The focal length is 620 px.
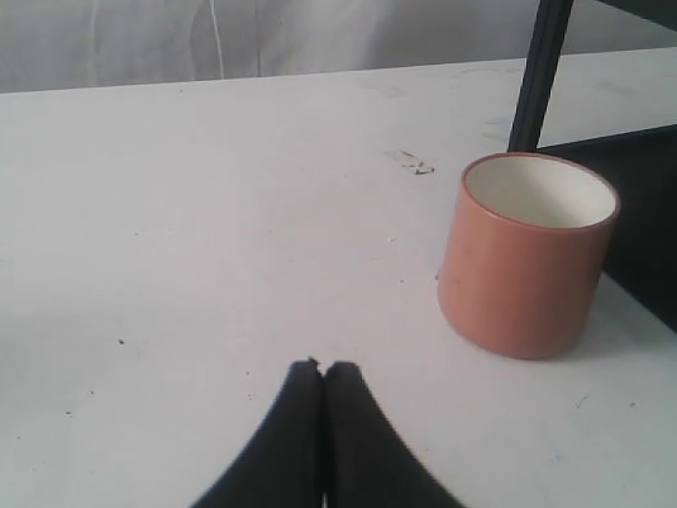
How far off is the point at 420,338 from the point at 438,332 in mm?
13

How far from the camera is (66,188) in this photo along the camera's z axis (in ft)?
1.636

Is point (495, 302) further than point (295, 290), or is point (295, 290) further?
point (295, 290)

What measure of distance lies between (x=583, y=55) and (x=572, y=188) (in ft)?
1.838

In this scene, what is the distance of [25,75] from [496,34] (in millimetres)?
593

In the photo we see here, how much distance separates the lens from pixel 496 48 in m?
0.839

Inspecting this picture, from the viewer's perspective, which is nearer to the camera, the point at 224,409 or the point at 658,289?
the point at 224,409

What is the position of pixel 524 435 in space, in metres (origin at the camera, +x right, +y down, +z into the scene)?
(0.092, 0.090, 0.318)

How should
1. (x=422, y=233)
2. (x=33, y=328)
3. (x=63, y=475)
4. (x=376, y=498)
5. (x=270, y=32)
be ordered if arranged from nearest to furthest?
(x=376, y=498) < (x=63, y=475) < (x=33, y=328) < (x=422, y=233) < (x=270, y=32)

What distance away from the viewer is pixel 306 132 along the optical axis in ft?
1.973

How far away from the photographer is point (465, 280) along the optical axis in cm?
34.8

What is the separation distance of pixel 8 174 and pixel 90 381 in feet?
0.869

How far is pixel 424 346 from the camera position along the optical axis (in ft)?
1.200

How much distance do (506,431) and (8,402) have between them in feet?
0.837

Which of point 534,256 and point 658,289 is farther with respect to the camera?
point 658,289

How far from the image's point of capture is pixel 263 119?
623 mm

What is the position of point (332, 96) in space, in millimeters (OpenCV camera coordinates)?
(-7, -171, 677)

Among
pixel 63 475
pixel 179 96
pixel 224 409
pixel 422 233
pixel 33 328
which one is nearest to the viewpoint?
pixel 63 475

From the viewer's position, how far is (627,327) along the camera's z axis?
0.390 meters

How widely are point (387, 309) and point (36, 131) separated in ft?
1.308

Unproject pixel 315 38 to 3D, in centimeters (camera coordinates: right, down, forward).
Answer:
(-2.9, -27.1, 78.1)

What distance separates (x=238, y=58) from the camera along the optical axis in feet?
2.546

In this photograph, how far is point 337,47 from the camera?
793 mm
